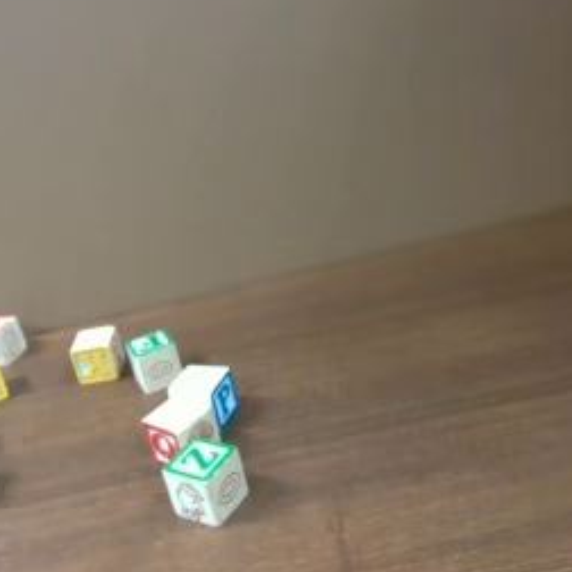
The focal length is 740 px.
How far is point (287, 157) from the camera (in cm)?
60.6
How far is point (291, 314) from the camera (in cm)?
57.7
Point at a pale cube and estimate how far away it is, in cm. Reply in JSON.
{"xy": [207, 489], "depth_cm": 37.1}
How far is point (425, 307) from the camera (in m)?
0.544
